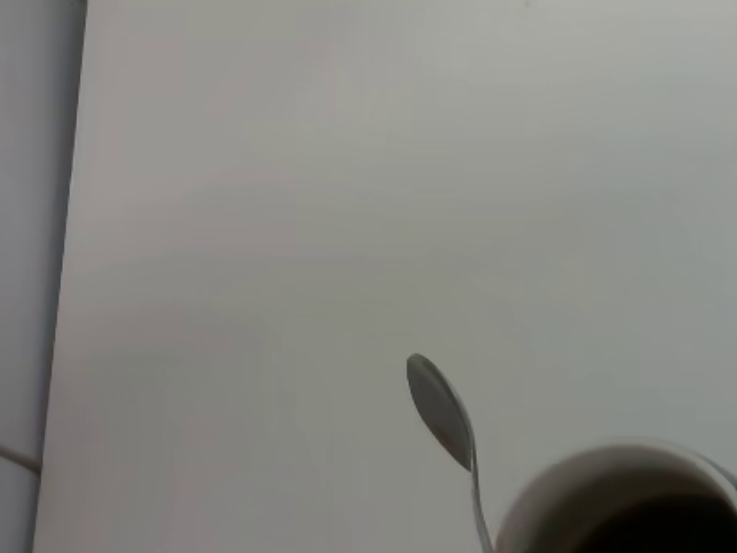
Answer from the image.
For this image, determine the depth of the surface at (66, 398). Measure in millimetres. 595 millimetres
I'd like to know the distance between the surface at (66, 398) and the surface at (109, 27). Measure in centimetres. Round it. 28 centimetres
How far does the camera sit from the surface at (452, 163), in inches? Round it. 21 inches
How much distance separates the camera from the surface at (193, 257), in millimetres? 593 millimetres
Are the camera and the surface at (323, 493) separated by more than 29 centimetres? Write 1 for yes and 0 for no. 1
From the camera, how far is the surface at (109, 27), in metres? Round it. 0.75 metres
